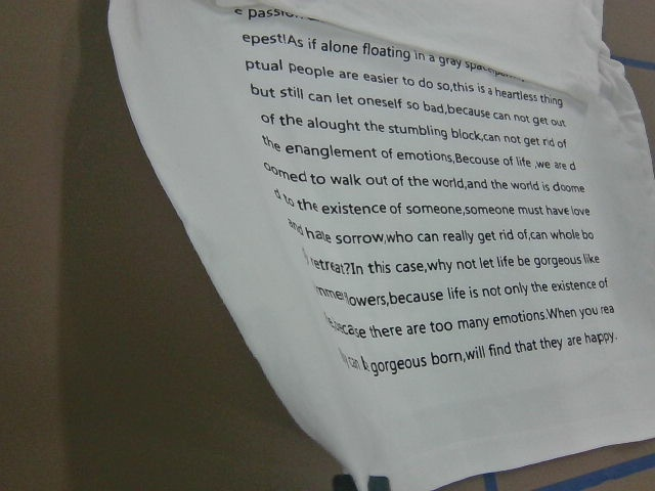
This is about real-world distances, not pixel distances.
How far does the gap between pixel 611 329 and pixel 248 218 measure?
0.336 m

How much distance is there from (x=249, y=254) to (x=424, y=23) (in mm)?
296

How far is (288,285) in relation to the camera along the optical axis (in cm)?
24.6

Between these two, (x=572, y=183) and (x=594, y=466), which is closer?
(x=594, y=466)

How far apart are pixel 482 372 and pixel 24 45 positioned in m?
0.378

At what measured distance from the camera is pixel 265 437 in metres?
0.285

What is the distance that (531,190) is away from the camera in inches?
16.57

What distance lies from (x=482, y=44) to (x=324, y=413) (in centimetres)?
37.9

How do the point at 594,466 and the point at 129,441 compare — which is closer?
the point at 129,441

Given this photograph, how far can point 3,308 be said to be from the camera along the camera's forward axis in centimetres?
25.4

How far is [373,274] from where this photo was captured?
0.340 meters

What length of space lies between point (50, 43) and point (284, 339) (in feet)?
0.801

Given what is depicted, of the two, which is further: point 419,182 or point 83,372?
point 419,182

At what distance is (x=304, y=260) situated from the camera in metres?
0.319

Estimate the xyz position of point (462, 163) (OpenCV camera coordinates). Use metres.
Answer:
(0.112, -0.071, 0.399)

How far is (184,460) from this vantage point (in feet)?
0.873

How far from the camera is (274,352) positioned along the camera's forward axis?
0.221 meters

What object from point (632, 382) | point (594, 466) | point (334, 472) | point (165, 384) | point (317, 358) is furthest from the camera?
point (632, 382)

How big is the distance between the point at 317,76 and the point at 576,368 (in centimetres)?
31.2

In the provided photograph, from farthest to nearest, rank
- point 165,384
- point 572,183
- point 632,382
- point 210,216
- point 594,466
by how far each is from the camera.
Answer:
1. point 572,183
2. point 632,382
3. point 594,466
4. point 165,384
5. point 210,216

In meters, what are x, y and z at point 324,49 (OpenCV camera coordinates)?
(-0.002, -0.157, 0.375)

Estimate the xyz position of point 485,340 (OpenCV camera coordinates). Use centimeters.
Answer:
(11.9, 7.0, 36.0)

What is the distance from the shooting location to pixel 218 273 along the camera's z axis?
0.777 ft
